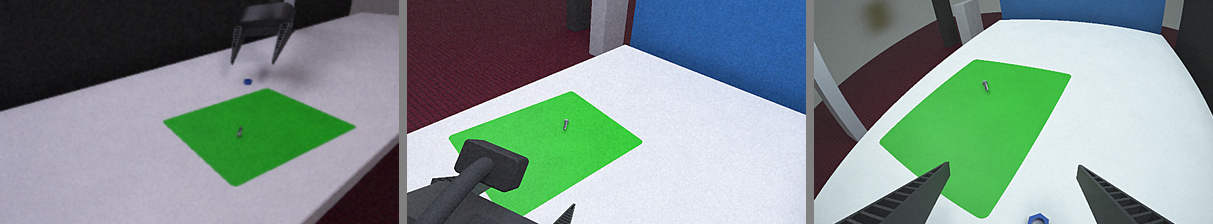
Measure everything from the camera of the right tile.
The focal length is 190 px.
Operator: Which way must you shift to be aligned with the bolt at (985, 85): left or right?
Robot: left
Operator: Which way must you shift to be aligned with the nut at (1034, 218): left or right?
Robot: right
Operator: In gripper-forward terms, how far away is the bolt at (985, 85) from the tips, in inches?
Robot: approx. 8.4 inches
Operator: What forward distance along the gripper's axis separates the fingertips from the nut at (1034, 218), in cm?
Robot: approx. 1.2 centimeters
